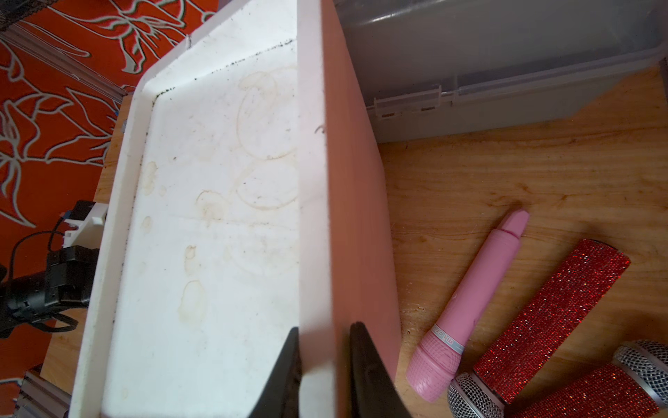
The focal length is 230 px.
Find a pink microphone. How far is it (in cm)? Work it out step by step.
Location: (437, 356)
Endpoints: (419, 394), (511, 212)
Size in the image = √((511 - 419)² + (394 - 212)²) = 204 px
Actual size ≈ 22.8 cm
Distance = focal length · actual size / size in the image = 230 · 22.8 / 204 = 25.7 cm
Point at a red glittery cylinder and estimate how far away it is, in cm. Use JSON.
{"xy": [595, 264], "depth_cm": 24.0}
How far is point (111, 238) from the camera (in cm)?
17.7
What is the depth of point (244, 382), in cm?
11.9
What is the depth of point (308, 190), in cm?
9.2
